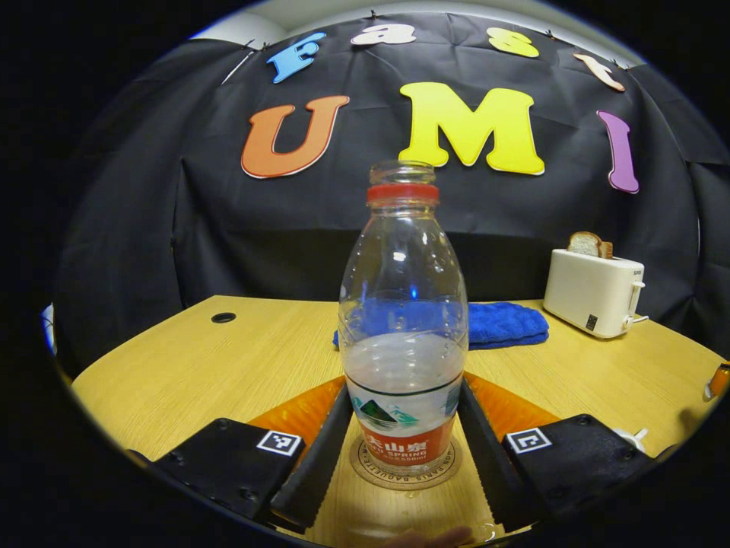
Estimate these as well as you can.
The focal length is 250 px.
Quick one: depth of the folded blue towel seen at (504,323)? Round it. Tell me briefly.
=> 30 cm.
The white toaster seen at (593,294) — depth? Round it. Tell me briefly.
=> Maybe 27 cm.
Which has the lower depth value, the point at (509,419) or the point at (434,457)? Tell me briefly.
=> It looks like the point at (509,419) is nearer.
